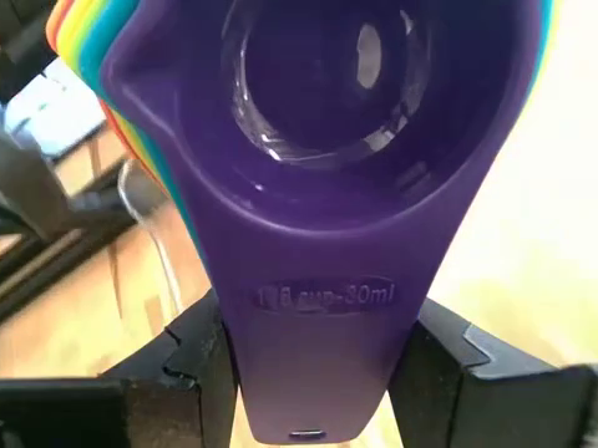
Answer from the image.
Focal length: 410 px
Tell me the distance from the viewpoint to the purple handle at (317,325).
Roughly 0.077 meters.
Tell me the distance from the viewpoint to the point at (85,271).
Roughly 0.388 meters.
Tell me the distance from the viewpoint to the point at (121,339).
Roughly 0.332 meters.
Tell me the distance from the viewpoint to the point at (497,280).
Roughly 0.243 meters.
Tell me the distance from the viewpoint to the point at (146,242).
Roughly 0.371 meters.
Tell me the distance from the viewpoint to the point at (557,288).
Roughly 0.230 meters.
